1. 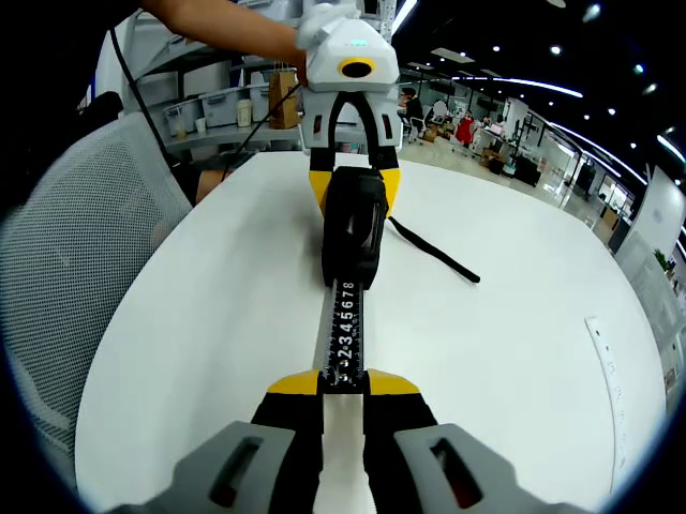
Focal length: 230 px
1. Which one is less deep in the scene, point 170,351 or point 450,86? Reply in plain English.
The closer one is point 170,351.
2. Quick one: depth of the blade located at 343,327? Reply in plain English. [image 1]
That's 14.3cm.
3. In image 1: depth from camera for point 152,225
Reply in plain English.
The depth is 22.3cm.
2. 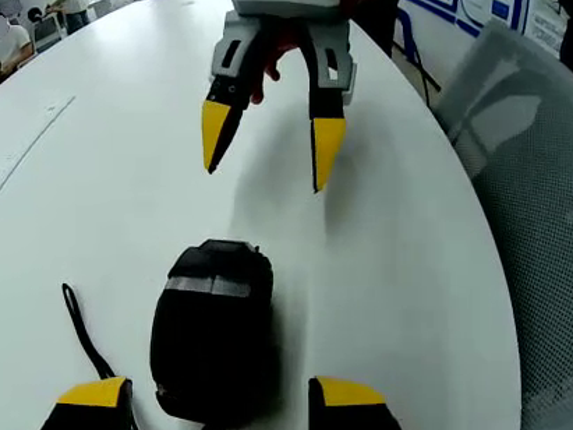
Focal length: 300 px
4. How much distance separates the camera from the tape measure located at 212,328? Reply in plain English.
About 9.4cm from the camera.
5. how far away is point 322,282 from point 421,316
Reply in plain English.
That's roughly 8.0cm.
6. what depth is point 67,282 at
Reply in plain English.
19.4cm or so.
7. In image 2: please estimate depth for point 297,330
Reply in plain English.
Close to 18.4cm.
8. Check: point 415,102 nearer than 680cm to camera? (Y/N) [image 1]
Y
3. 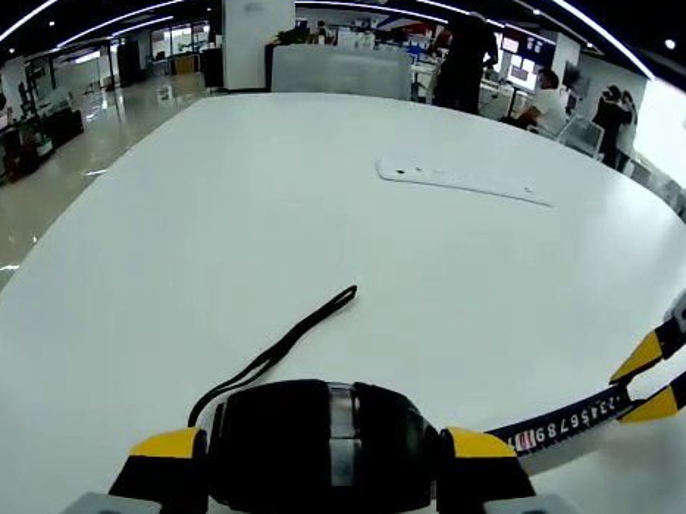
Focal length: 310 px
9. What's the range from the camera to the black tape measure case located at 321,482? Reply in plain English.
Depth: 6.8cm.
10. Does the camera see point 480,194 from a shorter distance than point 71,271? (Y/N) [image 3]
N
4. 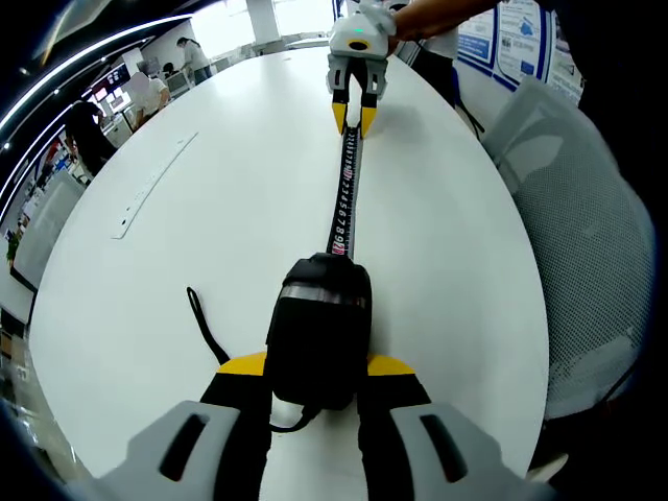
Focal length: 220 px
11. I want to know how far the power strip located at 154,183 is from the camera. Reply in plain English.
It's roughly 34.6cm from the lens.
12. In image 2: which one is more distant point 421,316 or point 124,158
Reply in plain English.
That would be point 124,158.
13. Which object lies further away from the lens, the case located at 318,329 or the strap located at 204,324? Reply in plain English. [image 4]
It would be the strap.
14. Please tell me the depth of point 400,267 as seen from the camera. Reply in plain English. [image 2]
Roughly 21.8cm.
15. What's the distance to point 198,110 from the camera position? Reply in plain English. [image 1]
I'd estimate 91.3cm.
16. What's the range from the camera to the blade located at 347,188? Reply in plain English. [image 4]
It's 24.4cm away.
